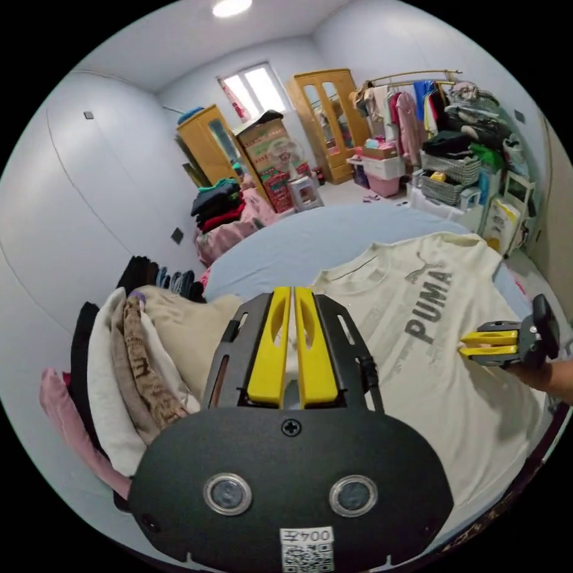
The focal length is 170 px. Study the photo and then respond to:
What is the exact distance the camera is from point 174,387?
0.288 m

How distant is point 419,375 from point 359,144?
375.8 centimetres

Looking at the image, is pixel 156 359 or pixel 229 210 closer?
pixel 156 359

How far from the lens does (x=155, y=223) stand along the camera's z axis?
44.35 inches

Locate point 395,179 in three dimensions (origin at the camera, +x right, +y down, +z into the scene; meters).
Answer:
(1.581, -1.593, 1.995)

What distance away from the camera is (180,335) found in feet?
1.218

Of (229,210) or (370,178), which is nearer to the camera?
(229,210)

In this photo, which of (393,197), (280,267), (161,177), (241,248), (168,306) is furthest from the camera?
(393,197)

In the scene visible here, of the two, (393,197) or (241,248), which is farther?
(393,197)

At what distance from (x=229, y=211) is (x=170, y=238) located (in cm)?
58.2

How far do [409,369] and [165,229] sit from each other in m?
1.737

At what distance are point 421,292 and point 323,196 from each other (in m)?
3.090

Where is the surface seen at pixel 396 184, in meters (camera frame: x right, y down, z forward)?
(1.641, -1.550, 2.051)

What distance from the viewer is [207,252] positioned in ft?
5.064

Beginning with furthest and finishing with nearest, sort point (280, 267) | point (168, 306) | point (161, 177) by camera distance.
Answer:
1. point (161, 177)
2. point (280, 267)
3. point (168, 306)

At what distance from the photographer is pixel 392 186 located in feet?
6.836

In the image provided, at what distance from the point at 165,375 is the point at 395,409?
0.485 metres

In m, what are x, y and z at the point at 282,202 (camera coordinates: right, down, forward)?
(-0.080, -1.575, 3.060)

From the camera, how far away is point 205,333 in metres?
0.502

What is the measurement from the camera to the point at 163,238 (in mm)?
1173

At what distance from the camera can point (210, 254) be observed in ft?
5.058

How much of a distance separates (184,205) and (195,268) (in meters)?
0.892

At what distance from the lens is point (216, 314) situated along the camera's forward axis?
58.8 cm
